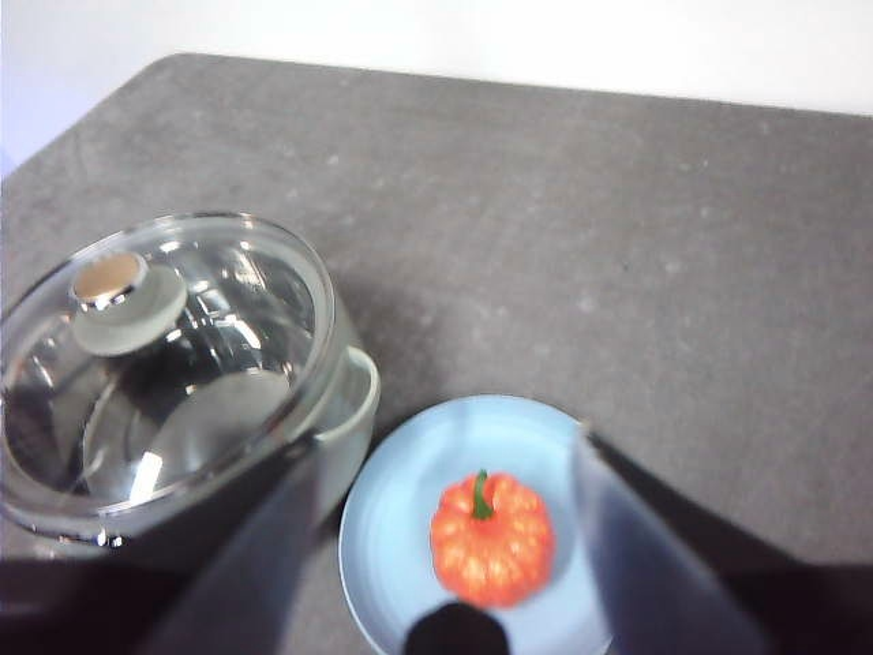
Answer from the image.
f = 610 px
larger camera distance the pumpkin or the lid:
the lid
the pumpkin width, estimated:
7.5 cm
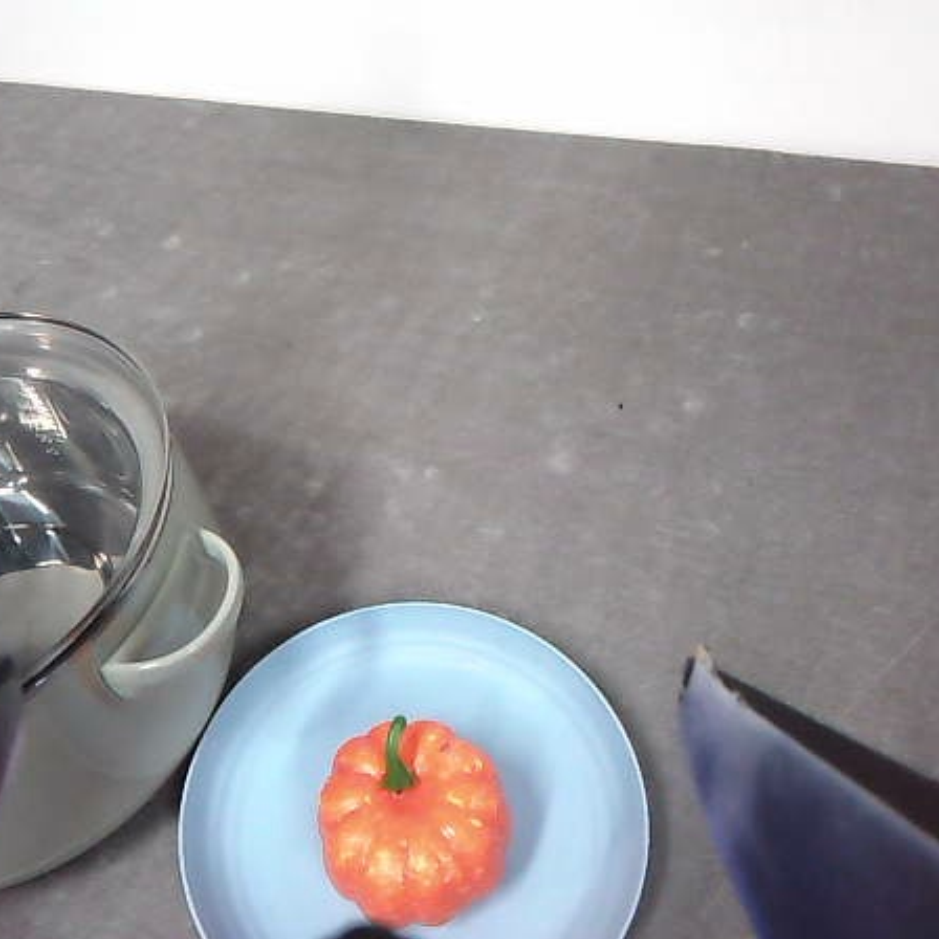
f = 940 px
larger camera distance the pumpkin or the plate:
the plate
